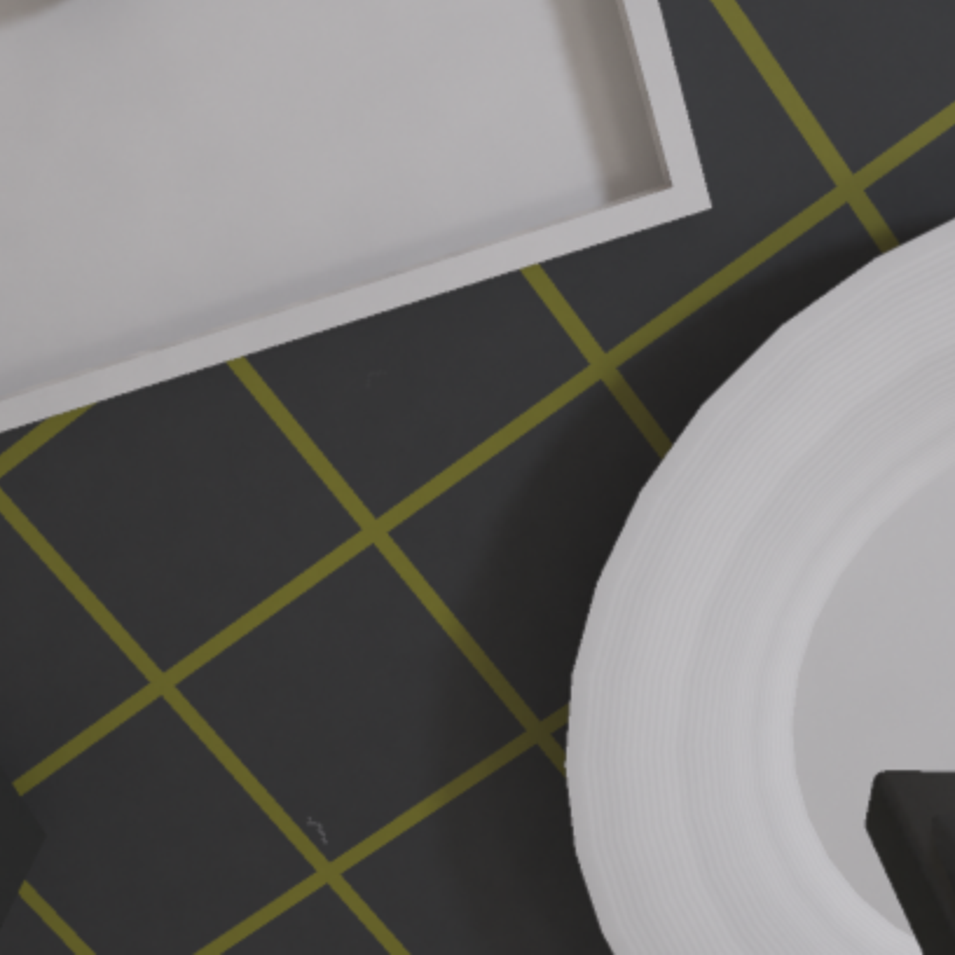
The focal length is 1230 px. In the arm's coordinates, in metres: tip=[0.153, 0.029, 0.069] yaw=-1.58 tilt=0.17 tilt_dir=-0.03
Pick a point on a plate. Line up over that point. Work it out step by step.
Plate: pixel (881, 595)
Spot straight below the gripper: (417, 469)
Offset right in the image ≈ 0.090 m
Offset up in the image ≈ -0.024 m
Image right, in the arm's axes = (cos(yaw), sin(yaw)) = (cos(-1.58), sin(-1.58)) = (-0.009, -1.000)
Image up, in the arm's axes = (-sin(yaw), cos(yaw)) = (1.000, -0.009)
Move = offset right × image right + offset up × image up = 0.090 × (-0.009, -1.000) + (-0.024) × (1.000, -0.009) = (-0.025, -0.090) m
Goal = tip + move = (0.153, 0.029) + (-0.025, -0.090) = (0.128, -0.061) m
Distance to move = √((-0.025)² + (-0.090)²) = 0.093 m
Already lined up (within 0.02 m)? 0.093 ≥ 0.02, so no
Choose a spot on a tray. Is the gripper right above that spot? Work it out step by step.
Tray: pixel (193, 94)
Spot straight below the gripper: (417, 469)
Offset right in the image ≈ -0.040 m
Offset up in the image ≈ 0.071 m
Image right, in the arm's axes = (cos(yaw), sin(yaw)) = (cos(-1.58), sin(-1.58)) = (-0.009, -1.000)
Image up, in the arm's axes = (-sin(yaw), cos(yaw)) = (1.000, -0.009)
Move = offset right × image right + offset up × image up = -0.040 × (-0.009, -1.000) + 0.071 × (1.000, -0.009) = (0.071, 0.039) m
Goal = tip + move = (0.153, 0.029) + (0.071, 0.039) = (0.224, 0.068) m
Distance to move = √(0.071² + 0.039²) = 0.081 m
Lined up (within 0.02 m)? 0.081 ≥ 0.02, so no
